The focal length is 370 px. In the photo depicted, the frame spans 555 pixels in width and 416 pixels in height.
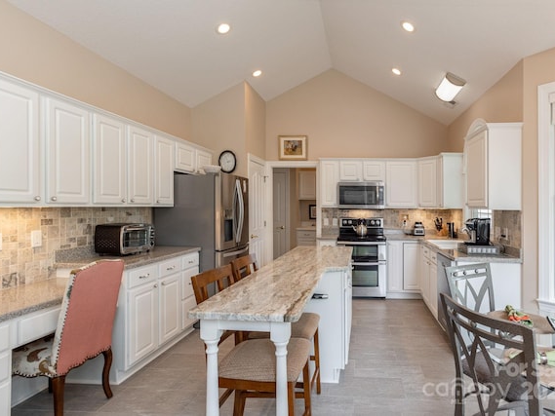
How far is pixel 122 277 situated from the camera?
2765 millimetres

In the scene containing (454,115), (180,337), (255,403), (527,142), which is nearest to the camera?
(255,403)

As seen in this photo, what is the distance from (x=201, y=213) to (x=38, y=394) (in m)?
2.14

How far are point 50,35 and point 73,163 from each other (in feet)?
3.63

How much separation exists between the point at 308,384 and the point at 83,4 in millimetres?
3209

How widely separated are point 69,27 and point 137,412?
2.99 meters

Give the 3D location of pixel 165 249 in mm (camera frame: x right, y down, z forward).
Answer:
(-1175, 440, 3918)

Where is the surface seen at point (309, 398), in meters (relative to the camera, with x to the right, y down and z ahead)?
(0.19, 1.13, 2.20)

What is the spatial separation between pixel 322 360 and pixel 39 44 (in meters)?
3.26

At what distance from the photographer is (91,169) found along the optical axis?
291 cm

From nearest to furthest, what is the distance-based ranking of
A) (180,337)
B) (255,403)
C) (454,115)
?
1. (255,403)
2. (180,337)
3. (454,115)

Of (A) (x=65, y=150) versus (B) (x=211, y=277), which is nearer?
(B) (x=211, y=277)

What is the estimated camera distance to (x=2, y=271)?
2.49 metres

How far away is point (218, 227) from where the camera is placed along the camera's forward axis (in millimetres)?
4174

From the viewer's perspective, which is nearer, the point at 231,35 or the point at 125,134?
the point at 125,134

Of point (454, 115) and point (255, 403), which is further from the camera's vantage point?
point (454, 115)

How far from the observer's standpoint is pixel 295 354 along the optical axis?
1932 millimetres

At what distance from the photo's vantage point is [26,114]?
2324 millimetres

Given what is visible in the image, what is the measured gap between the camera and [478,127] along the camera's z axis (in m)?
3.68

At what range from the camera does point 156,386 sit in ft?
9.47

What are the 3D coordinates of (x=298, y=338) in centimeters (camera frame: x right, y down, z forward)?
(12, 76, 215)

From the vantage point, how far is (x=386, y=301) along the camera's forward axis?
5.46 meters

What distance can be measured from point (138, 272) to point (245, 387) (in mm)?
1634
